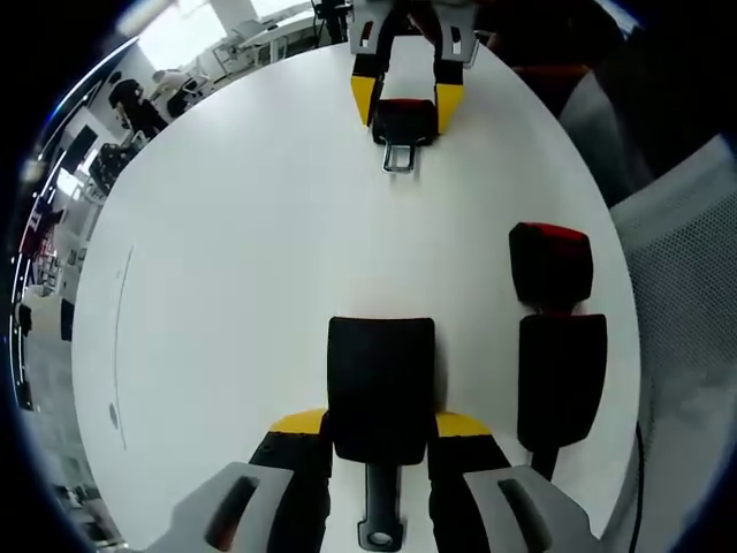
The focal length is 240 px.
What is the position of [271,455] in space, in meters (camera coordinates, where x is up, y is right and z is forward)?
(-0.053, -0.036, 0.062)

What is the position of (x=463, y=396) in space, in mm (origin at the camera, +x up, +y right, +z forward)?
(-59, 48, 127)

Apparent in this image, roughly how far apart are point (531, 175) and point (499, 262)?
93 mm

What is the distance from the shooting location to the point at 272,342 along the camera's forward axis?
0.495ft

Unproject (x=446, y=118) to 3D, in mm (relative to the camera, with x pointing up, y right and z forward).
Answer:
(142, 53, 153)

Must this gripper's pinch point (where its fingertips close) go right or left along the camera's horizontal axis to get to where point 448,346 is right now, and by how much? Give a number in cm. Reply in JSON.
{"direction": "right", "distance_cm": 3.6}

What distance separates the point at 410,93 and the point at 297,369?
11.37 inches

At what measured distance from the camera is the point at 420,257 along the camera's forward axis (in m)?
0.151

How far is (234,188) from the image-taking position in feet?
0.641

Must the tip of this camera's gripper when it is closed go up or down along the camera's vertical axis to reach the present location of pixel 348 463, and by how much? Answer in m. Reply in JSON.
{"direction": "down", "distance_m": 0.047}

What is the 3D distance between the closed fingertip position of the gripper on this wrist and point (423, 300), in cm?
6.7

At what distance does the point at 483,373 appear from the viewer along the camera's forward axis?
129 millimetres

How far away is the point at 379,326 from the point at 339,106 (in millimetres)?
248

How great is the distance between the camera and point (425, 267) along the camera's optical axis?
0.489ft

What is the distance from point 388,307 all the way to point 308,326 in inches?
2.08

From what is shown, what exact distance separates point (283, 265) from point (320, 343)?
0.206ft

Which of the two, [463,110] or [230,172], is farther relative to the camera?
[230,172]

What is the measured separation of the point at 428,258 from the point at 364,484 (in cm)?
15.1

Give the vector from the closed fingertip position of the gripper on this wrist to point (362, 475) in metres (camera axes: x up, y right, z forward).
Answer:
(-0.054, -0.015, 0.007)

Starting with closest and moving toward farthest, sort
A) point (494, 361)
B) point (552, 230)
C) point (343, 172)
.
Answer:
1. point (552, 230)
2. point (494, 361)
3. point (343, 172)

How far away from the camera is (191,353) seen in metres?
0.159

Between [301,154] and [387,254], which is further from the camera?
[301,154]

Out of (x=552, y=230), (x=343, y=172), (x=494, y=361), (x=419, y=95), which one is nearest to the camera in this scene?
(x=552, y=230)

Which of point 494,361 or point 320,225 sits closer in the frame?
point 494,361

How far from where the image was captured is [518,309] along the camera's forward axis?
0.442 feet

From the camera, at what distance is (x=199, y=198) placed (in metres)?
0.204

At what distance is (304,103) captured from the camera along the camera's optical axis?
0.727 feet
